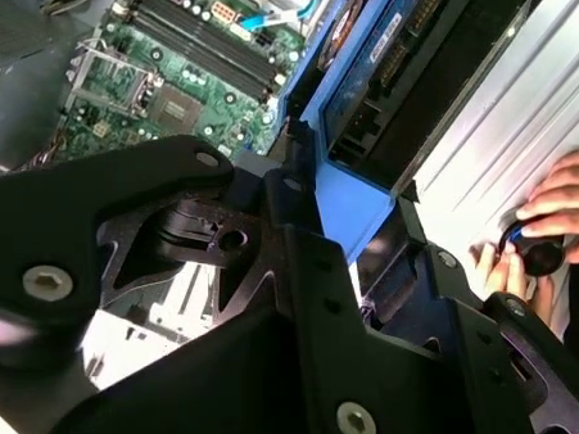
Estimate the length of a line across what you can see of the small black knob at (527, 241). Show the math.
True size ≈ 6.5 cm
Endpoints: (510, 226), (559, 267)
Size in the image = √((559 − 510)² + (267 − 226)²) = 64 px
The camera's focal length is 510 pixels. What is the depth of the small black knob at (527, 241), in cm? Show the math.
Depth = focal length × true size ÷ size in the image = 510 × 6.5 ÷ 64 = 51.8 cm
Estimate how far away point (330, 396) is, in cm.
6.7
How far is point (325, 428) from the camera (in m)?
0.06
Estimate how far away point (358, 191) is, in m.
0.13
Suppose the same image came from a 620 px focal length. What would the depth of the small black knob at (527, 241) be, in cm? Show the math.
Depth = focal length × true size ÷ size in the image = 620 × 6.5 ÷ 64 = 63.0 cm
